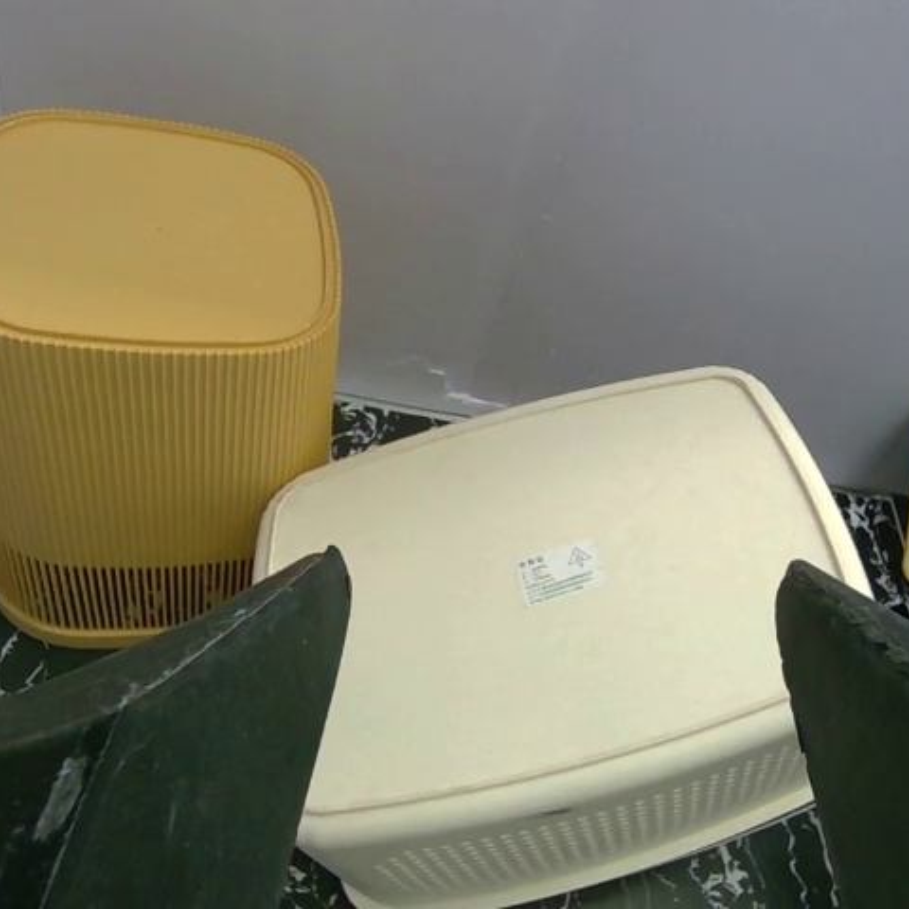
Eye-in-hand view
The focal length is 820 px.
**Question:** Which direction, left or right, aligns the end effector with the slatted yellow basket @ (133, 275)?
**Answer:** Should be left.

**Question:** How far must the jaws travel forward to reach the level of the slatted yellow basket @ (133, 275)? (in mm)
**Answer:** 271 mm more.

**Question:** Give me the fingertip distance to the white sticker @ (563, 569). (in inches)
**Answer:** Something like 12.0 in.

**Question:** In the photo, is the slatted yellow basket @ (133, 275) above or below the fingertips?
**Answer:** In the photo, the slatted yellow basket @ (133, 275) is above the fingertips.

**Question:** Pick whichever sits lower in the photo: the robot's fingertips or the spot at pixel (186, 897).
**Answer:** In the photo, the spot at pixel (186, 897) appears lower than the robot's fingertips.

